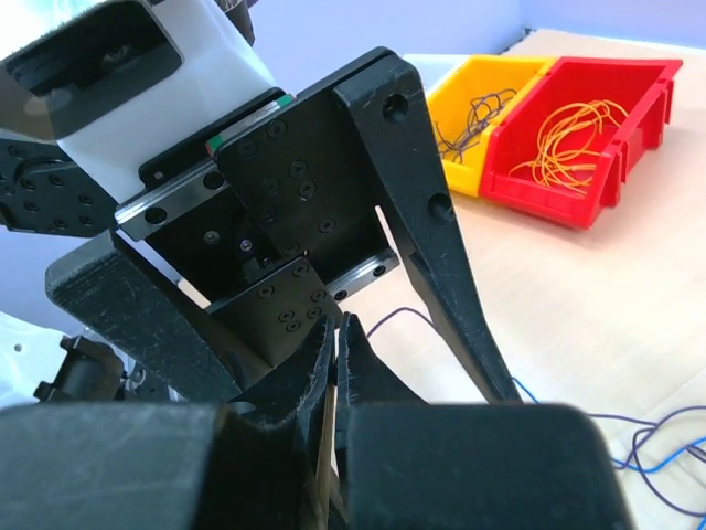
- Now find how far the red bin at [552, 204] is from the yellow bin at [463, 83].
(A) 0.618 metres
(B) 0.242 metres
(C) 0.386 metres
- B
- Which sits in front relative to the camera, the point at [614, 455] or the yellow bin at [463, 83]?
(A) the yellow bin at [463, 83]
(B) the point at [614, 455]
- B
- Report the depth value at the point at [378, 293].
(A) 0.481 metres
(B) 0.712 metres
(C) 0.325 metres
(D) 0.219 metres
- A
